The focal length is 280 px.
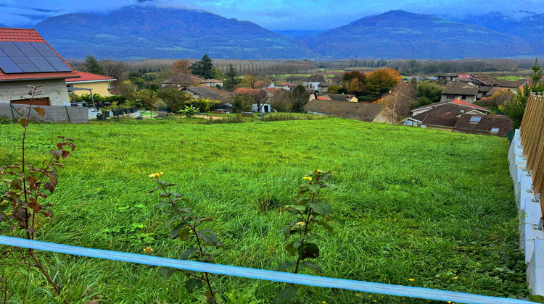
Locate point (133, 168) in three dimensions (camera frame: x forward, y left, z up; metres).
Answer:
(5.50, 2.77, -0.33)

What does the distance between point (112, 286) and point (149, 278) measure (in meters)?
0.27

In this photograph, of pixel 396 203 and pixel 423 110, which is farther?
pixel 423 110

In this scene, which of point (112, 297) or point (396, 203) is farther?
point (396, 203)

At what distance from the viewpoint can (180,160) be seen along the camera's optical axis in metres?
6.62

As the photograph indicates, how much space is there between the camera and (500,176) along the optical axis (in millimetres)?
6254

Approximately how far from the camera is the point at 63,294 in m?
1.98

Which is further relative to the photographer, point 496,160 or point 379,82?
point 379,82

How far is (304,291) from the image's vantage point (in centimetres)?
224

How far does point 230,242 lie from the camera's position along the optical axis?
9.66ft

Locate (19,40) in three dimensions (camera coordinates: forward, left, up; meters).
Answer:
(13.93, 12.74, 5.67)

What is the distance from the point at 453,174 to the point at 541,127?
2.04m

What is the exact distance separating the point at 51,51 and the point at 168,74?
63.8 m

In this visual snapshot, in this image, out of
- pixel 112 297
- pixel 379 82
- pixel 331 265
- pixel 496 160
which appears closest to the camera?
pixel 112 297

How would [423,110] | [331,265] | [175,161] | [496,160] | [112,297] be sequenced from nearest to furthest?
[112,297], [331,265], [175,161], [496,160], [423,110]

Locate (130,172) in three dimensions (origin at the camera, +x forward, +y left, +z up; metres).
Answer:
(5.16, 2.64, -0.39)

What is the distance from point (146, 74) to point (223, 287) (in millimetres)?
82033

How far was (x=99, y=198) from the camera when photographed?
12.4ft

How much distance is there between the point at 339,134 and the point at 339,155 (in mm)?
6438

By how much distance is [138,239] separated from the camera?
288 centimetres

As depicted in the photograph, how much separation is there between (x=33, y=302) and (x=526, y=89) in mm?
20048

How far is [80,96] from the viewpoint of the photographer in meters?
26.9

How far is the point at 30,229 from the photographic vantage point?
1843 mm
